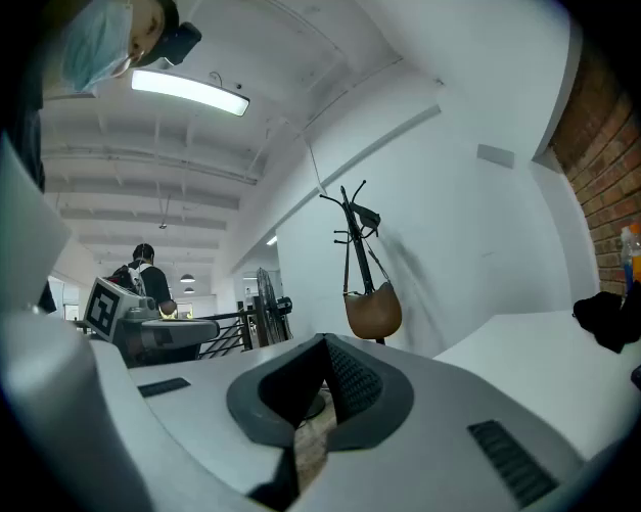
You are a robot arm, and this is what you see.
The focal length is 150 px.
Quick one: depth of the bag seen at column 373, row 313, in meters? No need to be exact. 0.67
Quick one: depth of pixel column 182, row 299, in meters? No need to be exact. 5.01
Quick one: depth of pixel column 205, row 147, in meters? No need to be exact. 1.92
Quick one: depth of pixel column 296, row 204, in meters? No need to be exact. 1.80
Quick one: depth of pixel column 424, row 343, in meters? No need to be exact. 0.80
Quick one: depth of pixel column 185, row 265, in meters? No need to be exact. 5.16
